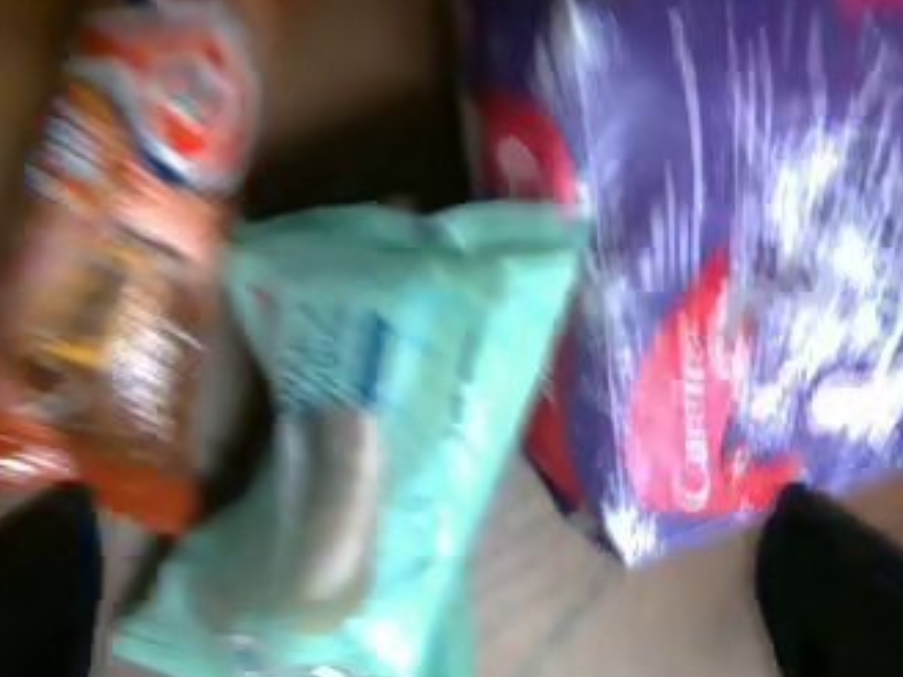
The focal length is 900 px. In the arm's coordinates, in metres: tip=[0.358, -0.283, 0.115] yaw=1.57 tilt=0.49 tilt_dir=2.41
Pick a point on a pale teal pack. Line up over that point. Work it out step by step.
Pale teal pack: at (400, 306)
Where the gripper would land: (272, 345)
Gap right in the picture ≈ 0.022 m
Gap up in the picture ≈ 0.009 m
Picture right, in the arm's axes = (cos(yaw), sin(yaw)) = (cos(1.57), sin(1.57)) = (0.001, 1.000)
Picture up, in the arm's axes = (-sin(yaw), cos(yaw)) = (-1.000, 0.001)
Move = gap right · picture right + gap up · picture up = 0.022 · (0.001, 1.000) + 0.009 · (-1.000, 0.001) = (-0.009, 0.022) m
Target = tip + move = (0.358, -0.283) + (-0.009, 0.022) = (0.349, -0.261) m
Length of the move = √((-0.009)² + 0.022²) = 0.024 m
Lined up to begin with (within 0.02 m)? 0.024 ≥ 0.02, so no
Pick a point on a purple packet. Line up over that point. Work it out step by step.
Purple packet: at (741, 67)
Where the gripper would land: (272, 345)
Gap right in the picture ≈ 0.084 m
Gap up in the picture ≈ 0.056 m
Picture right, in the arm's axes = (cos(yaw), sin(yaw)) = (cos(1.57), sin(1.57)) = (0.001, 1.000)
Picture up, in the arm's axes = (-sin(yaw), cos(yaw)) = (-1.000, 0.001)
Move = gap right · picture right + gap up · picture up = 0.084 · (0.001, 1.000) + 0.056 · (-1.000, 0.001) = (-0.056, 0.084) m
Target = tip + move = (0.358, -0.283) + (-0.056, 0.084) = (0.302, -0.199) m
Length of the move = √((-0.056)² + 0.084²) = 0.101 m
Lined up to begin with (within 0.02 m)? 0.101 ≥ 0.02, so no
